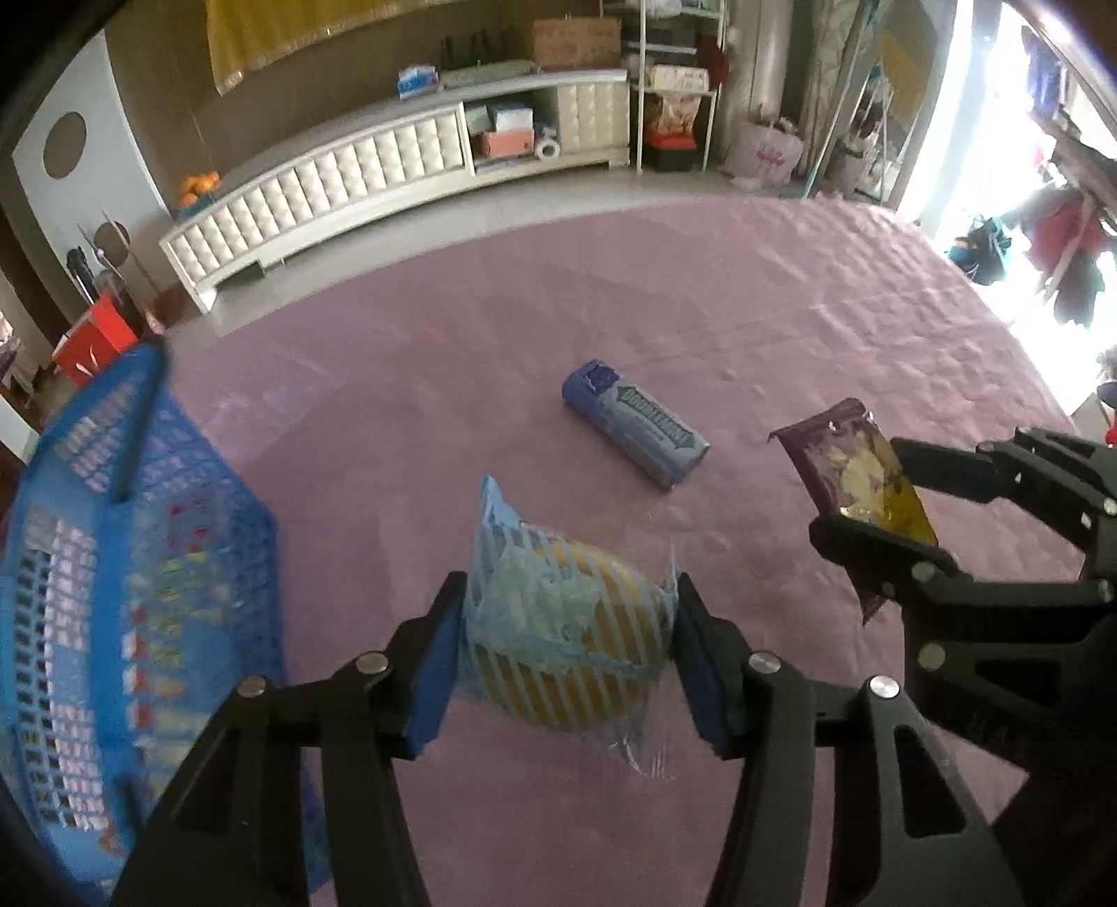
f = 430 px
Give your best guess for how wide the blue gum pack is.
About 1.2 inches
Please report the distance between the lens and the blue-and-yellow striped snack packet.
About 3.9 inches
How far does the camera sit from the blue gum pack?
About 8.0 inches
